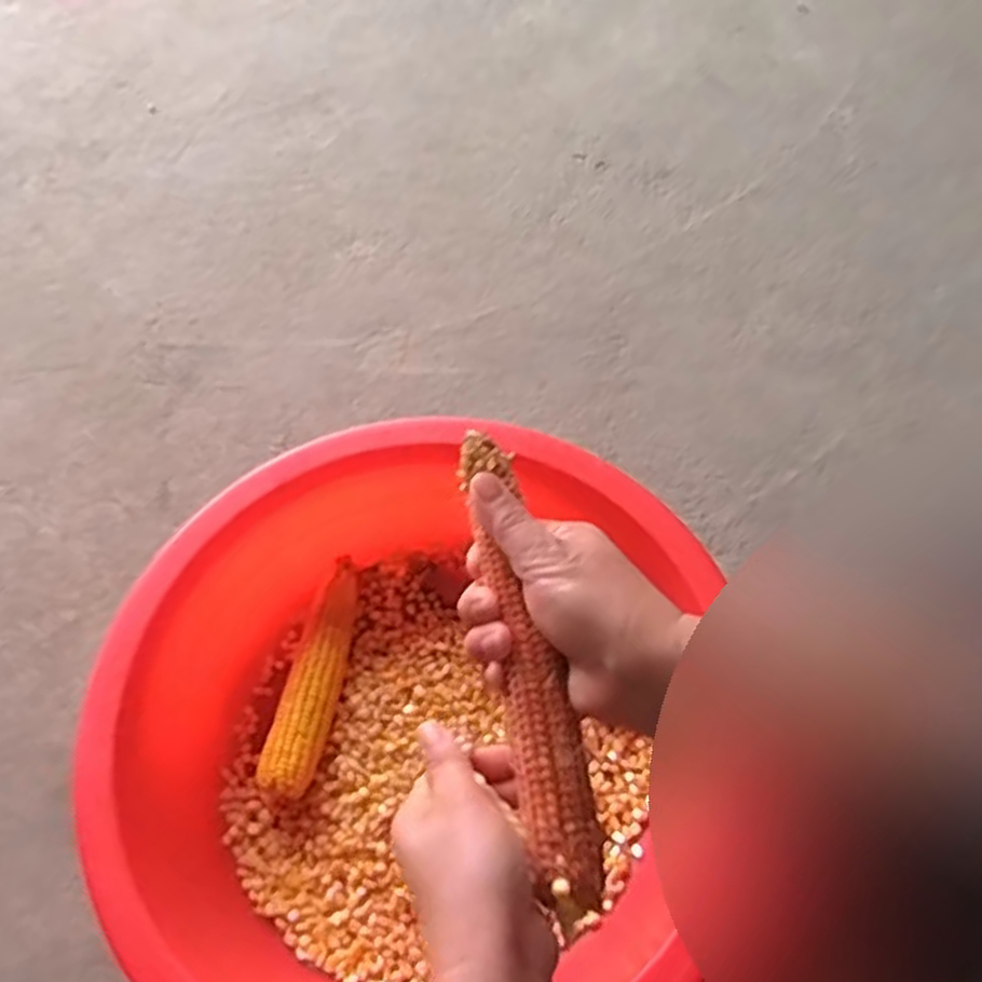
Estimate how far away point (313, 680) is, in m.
0.760
